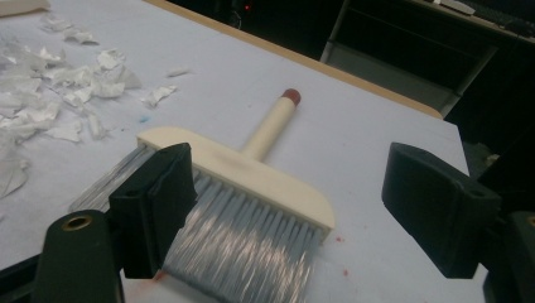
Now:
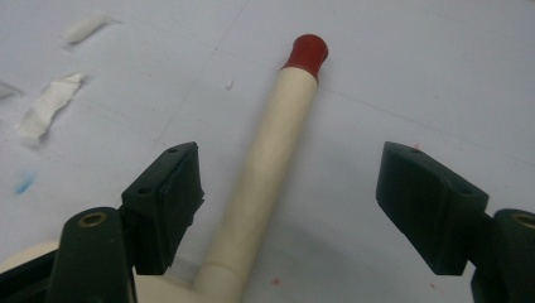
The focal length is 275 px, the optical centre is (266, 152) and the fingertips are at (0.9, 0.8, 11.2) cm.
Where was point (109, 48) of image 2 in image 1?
[189, 81]
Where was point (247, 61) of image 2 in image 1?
[260, 97]
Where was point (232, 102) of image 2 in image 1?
[251, 112]
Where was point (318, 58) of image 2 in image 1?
[296, 97]
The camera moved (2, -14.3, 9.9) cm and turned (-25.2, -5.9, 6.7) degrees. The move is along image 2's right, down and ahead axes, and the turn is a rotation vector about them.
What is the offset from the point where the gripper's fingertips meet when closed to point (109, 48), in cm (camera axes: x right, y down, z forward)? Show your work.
Same point in image 1: (189, 81)
Lens distortion: small
With the camera's turn undone = (189, 81) rotated by (25.2, 5.9, -6.7) degrees = (187, -60)
Shift in y = -60 - 48 = -108 px
Pixels from centre = -60 - 152 = -212 px
Depth = (focal length × move down - pixels from centre × move ahead) / shift = (275 × (-14.3) - (-212) × 9.9) / (-108) = (-3932.5 - (-2098.8)) / (-108) = -1833.7 / (-108) = 17.0 cm
Right of the camera ≈ -9.9 cm
Down from the camera ≈ -6.4 cm
From the fingertips = (right, down, depth) - fingertips = (-9.9, -6.4, 17.0) - (0.9, 0.8, 11.2) = (-10.8, -7.2, 5.8) cm
Would closing now pinch that exact spot? no
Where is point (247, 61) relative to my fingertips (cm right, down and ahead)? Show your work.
Same point in image 1: (260, 97)
Lens distortion: small
With the camera's turn undone = (260, 97) rotated by (25.2, 5.9, -6.7) degrees = (275, -52)
Shift in y = -52 - 61 = -113 px
Pixels from centre = -52 - 152 = -204 px
Depth = (focal length × move down - pixels from centre × move ahead) / shift = (275 × (-14.3) - (-204) × 9.9) / (-113) = (-3932.5 - (-2019.6)) / (-113) = -1912.9 / (-113) = 16.9 cm
Right of the camera = (x - centre x) × depth / focal length = (247 - 266) × 16.9 / 275 = -1.2 cm
Down from the camera = (y - centre y) × depth / focal length = (61 - 152) × 16.9 / 275 = -5.6 cm
From the fingertips = (right, down, depth) - fingertips = (-1.2, -5.6, 16.9) - (0.9, 0.8, 11.2) = (-2.1, -6.4, 5.7) cm
Would closing now pinch that exact spot? no
